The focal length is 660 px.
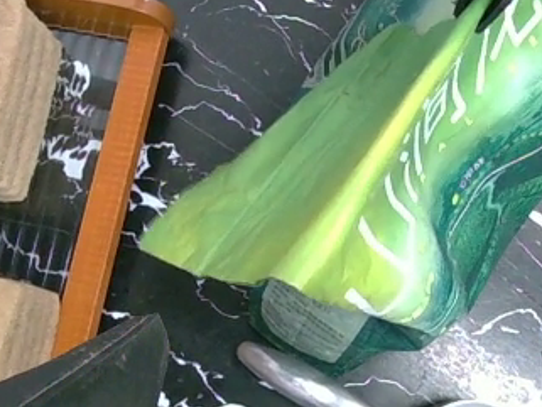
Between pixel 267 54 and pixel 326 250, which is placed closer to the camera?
pixel 326 250

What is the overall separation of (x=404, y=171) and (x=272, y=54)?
22.8cm

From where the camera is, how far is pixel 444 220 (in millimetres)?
247

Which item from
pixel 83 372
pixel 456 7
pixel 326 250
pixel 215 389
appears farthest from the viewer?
pixel 215 389

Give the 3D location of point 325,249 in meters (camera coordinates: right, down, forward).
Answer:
(0.015, 0.012, 0.176)

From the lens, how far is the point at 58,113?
41.5 cm

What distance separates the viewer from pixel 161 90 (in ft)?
1.362

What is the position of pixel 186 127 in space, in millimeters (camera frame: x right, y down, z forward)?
(-49, -45, 407)

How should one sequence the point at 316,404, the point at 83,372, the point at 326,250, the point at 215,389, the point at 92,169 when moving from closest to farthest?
the point at 83,372 → the point at 326,250 → the point at 316,404 → the point at 215,389 → the point at 92,169

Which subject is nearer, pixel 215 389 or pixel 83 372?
pixel 83 372

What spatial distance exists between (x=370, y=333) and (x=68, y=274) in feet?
0.567

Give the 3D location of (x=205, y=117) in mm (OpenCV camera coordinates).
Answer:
(-38, -51, 408)

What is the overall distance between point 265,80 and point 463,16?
21.9cm

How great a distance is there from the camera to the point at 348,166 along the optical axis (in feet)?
0.623

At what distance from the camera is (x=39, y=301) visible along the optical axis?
0.339 meters

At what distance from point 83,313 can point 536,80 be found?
25.3 centimetres

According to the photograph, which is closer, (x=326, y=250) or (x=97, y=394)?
(x=97, y=394)

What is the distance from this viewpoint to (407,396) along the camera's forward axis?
0.356 m

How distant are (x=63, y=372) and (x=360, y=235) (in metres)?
0.101

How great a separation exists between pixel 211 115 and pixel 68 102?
0.086 meters

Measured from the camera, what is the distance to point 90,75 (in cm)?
41.9

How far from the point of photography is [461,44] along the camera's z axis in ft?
0.651

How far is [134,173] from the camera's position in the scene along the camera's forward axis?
38.5 centimetres
